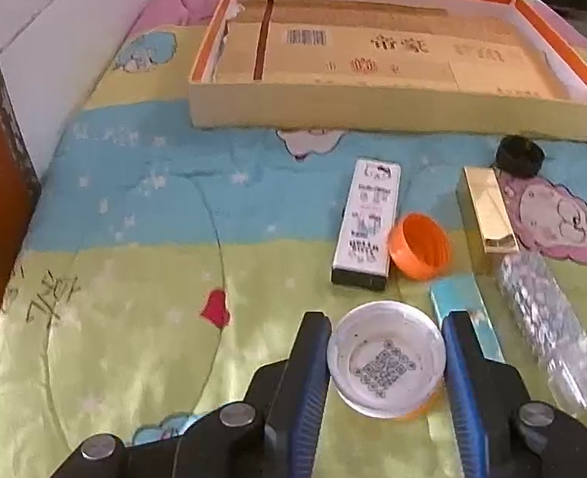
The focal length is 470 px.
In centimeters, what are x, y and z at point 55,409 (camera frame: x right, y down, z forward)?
(-10.0, 6.9, 16.6)

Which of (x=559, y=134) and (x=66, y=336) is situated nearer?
(x=66, y=336)

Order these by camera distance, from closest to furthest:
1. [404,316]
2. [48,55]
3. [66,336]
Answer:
1. [404,316]
2. [66,336]
3. [48,55]

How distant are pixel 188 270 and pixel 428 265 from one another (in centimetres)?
10.9

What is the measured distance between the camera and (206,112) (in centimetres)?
27.4

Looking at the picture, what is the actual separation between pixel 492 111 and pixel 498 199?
0.080 metres

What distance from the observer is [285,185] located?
251mm

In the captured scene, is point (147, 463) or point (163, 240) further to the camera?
point (163, 240)

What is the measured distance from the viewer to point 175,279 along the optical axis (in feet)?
0.690

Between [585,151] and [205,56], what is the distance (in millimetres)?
276

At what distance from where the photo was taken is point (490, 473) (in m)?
0.062

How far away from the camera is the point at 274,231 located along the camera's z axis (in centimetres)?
23.0

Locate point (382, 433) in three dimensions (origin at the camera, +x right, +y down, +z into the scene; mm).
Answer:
(31, 74, 164)

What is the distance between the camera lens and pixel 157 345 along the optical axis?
0.617ft

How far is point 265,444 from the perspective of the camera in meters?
0.075

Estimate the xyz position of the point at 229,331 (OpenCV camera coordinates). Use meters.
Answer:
(-0.028, 0.039, 0.194)

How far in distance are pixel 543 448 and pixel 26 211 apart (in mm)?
280

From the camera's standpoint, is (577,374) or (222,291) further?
(222,291)

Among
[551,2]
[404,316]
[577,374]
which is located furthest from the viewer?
[551,2]

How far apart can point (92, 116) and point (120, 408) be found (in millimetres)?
205

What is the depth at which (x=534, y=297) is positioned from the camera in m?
0.181

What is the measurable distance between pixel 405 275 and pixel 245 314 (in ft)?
0.248

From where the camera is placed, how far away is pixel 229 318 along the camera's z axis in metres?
0.198
